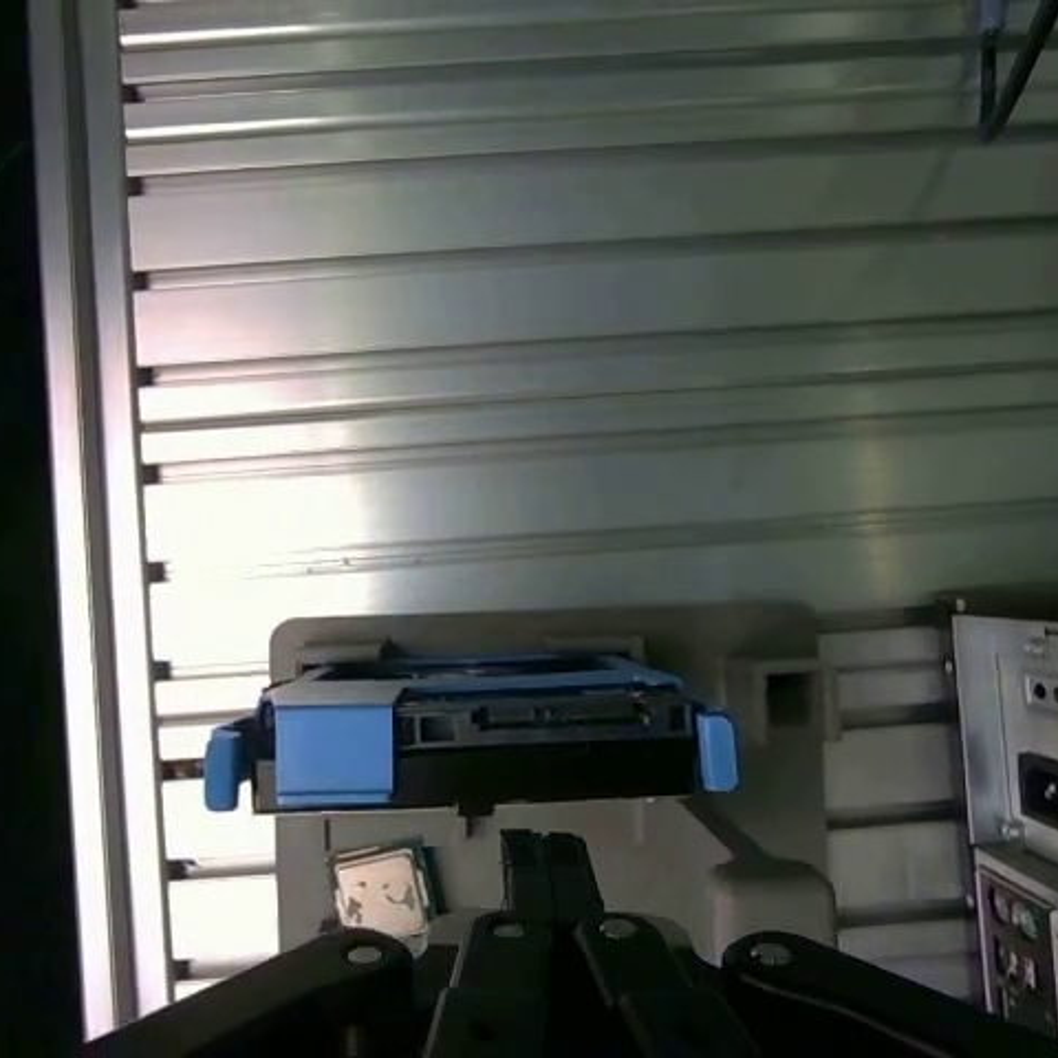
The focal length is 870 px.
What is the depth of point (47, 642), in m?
1.131
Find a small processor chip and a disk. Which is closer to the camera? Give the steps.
Small processor chip: pixel (375, 893), depth ≈ 32.7 cm
Disk: pixel (481, 739), depth ≈ 19.7 cm
Depths: 19.7 < 32.7
Answer: disk
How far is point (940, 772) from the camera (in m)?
0.353
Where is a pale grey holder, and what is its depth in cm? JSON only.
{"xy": [768, 664], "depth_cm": 30.8}
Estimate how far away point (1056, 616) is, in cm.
28.2
